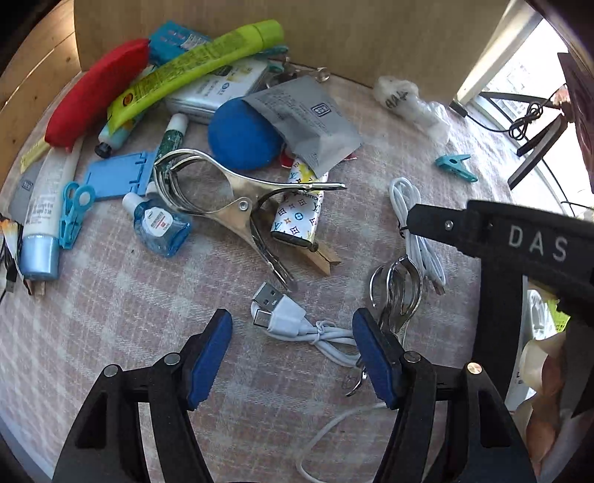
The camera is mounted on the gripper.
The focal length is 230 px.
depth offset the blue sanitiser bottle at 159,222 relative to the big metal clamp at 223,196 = -3 cm
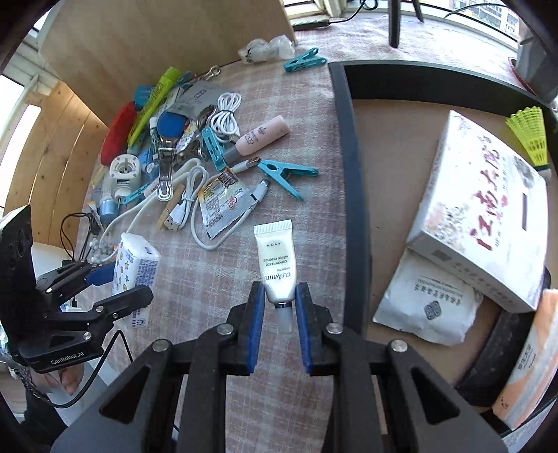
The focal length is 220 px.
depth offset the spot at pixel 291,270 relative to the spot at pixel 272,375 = -6 cm
